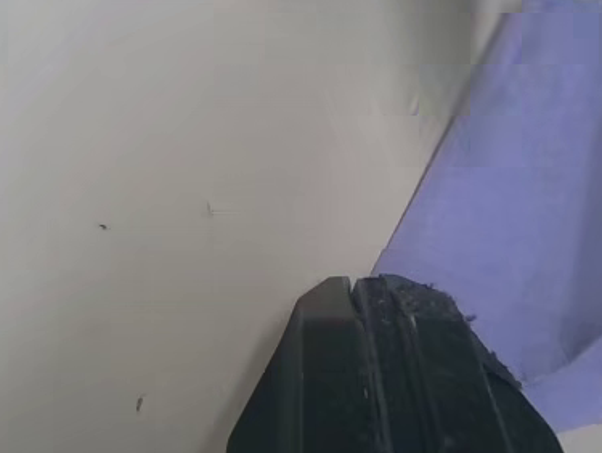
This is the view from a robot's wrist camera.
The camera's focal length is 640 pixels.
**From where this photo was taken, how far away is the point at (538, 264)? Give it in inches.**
Depth: 4.2 in.

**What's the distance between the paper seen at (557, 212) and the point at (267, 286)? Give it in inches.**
That's roughly 2.1 in.

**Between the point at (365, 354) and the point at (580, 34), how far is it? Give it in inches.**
Close to 3.9 in.

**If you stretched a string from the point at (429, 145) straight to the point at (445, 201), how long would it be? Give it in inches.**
0.5 in

